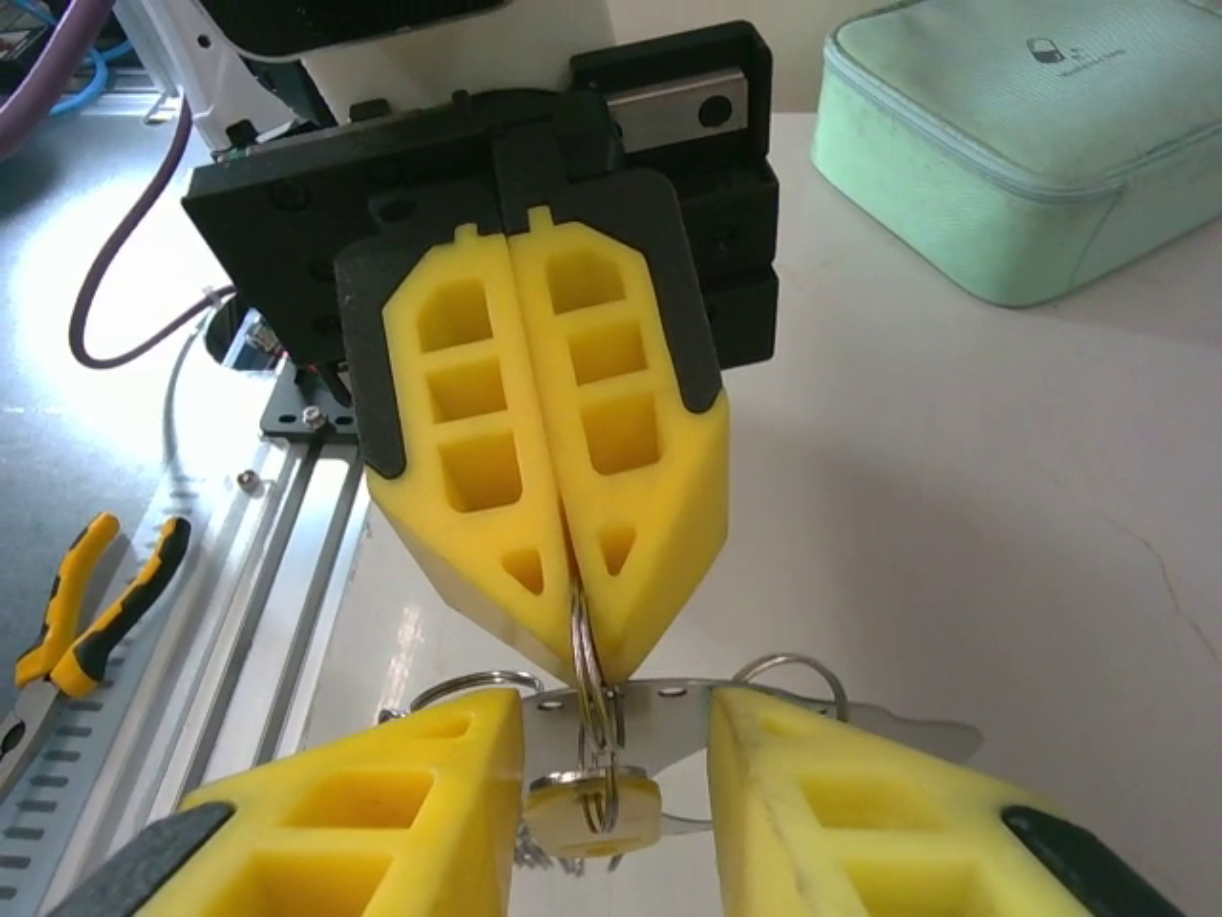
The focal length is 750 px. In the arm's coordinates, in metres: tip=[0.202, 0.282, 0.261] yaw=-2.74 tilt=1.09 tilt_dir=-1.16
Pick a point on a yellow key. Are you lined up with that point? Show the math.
Yellow key: at (554, 816)
Spot straight below the gripper: (618, 732)
Error right in the picture ≈ -0.009 m
Error up in the picture ≈ -0.007 m
Picture right, in the arm's axes = (cos(yaw), sin(yaw)) = (cos(-2.74), sin(-2.74)) = (-0.920, -0.391)
Picture up, in the arm's axes = (-sin(yaw), cos(yaw)) = (0.391, -0.920)
Move = error right × picture right + error up × picture up = -0.009 × (-0.920, -0.391) + (-0.007) × (0.391, -0.920) = (0.006, 0.010) m
New position = tip + move = (0.202, 0.282) + (0.006, 0.010) = (0.208, 0.292) m
Length of the move = √(0.006² + 0.010²) = 0.012 m
Lined up (within 0.02 m)? 0.012 < 0.02, so yes
